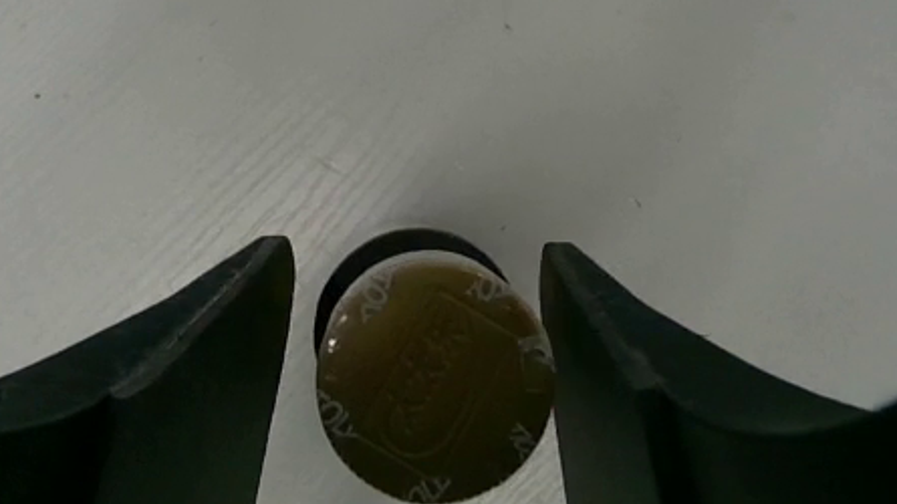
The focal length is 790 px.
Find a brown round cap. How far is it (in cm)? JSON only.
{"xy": [436, 378], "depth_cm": 9.2}
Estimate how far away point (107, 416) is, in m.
0.073
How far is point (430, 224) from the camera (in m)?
0.239
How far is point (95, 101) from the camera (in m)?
0.234
